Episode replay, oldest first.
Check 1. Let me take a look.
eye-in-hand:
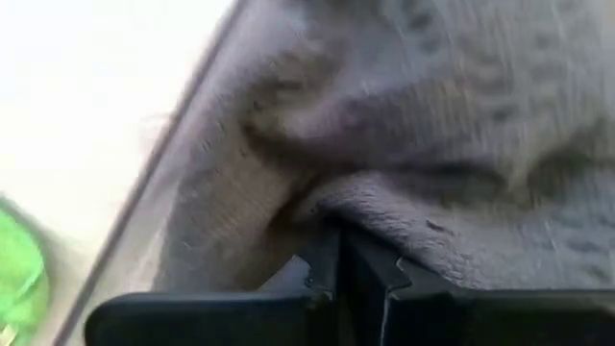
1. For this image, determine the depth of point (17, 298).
5.4 inches
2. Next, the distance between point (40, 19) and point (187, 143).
2.8 inches
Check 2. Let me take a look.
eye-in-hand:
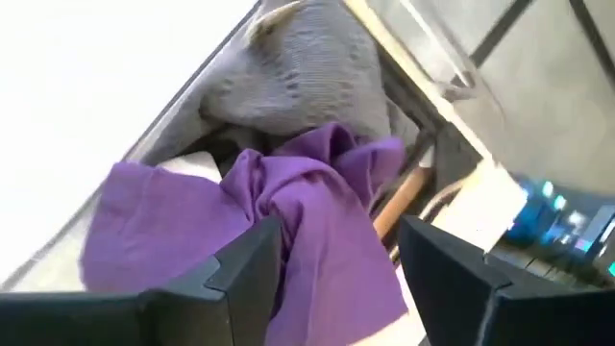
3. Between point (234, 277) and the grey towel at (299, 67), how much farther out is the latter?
4.0 inches
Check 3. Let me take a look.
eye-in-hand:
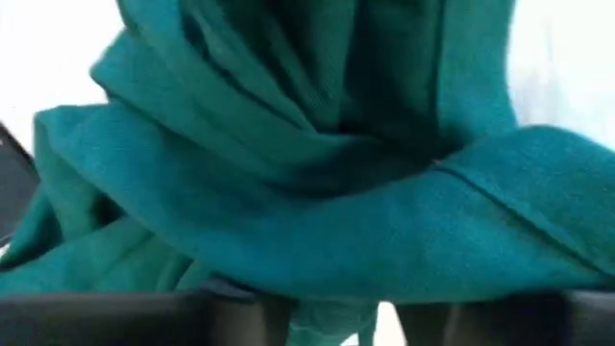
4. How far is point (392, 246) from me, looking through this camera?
2.5 inches
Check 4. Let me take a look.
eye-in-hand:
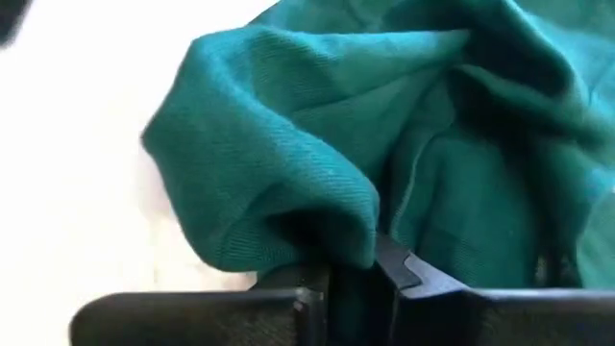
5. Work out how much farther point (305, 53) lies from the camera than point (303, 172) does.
0.8 inches
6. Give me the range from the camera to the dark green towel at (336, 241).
2.9 inches
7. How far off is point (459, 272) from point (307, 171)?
3.1 inches
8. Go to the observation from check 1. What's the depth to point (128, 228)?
5.7 inches
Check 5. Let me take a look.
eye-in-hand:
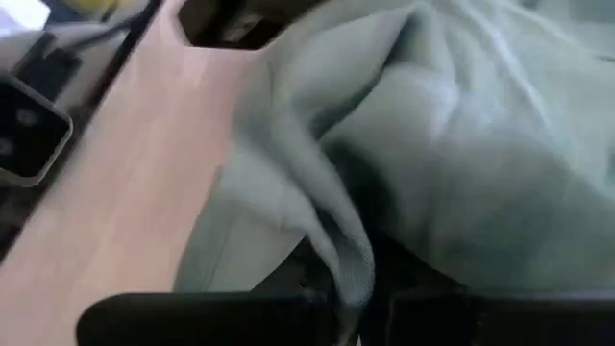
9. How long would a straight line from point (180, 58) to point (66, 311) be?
6.1 inches
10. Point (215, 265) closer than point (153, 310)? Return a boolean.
false
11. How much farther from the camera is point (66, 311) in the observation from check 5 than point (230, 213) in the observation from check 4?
2.6 inches
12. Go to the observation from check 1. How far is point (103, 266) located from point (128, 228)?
1.0 inches
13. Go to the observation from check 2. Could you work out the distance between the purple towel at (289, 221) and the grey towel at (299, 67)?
3.2 inches
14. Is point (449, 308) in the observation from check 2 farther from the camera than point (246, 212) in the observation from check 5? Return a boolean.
false
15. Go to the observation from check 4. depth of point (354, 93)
4.0 inches
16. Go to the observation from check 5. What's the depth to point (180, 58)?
8.1 inches
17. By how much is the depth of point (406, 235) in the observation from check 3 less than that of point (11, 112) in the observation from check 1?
2.4 inches
